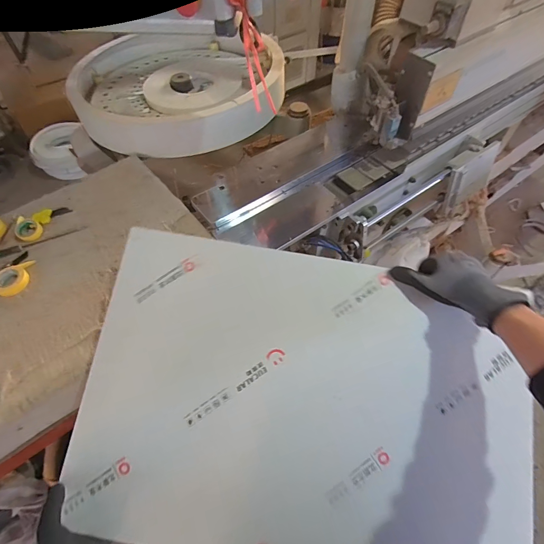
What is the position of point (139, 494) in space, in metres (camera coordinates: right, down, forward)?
(-0.193, 0.323, 0.498)

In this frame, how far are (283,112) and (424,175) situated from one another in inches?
18.33

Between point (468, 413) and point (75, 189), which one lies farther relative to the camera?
point (75, 189)

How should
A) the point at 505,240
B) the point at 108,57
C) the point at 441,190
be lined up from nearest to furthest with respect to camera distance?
the point at 441,190, the point at 108,57, the point at 505,240

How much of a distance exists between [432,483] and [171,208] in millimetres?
723

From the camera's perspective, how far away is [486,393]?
52.2cm

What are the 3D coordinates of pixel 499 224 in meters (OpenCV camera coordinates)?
(1.277, -0.268, 1.924)

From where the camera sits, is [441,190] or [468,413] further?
[441,190]

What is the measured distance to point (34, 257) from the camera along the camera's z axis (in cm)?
73.8

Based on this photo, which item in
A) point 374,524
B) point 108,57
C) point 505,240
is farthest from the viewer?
point 505,240

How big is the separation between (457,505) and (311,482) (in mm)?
209

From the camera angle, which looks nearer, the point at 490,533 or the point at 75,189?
the point at 490,533

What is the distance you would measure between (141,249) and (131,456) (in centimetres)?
32.0

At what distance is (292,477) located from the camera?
0.508 metres

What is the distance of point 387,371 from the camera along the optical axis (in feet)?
1.745

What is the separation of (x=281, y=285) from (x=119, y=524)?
1.357 feet

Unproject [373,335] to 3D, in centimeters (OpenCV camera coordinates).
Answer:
(16.1, 10.0, 54.4)

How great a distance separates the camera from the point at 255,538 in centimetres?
48.9

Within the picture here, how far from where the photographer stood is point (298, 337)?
1.771 ft

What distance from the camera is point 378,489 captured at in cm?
49.3

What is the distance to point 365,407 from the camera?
519mm

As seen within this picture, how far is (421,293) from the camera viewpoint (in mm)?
549

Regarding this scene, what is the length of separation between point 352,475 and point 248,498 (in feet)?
0.511
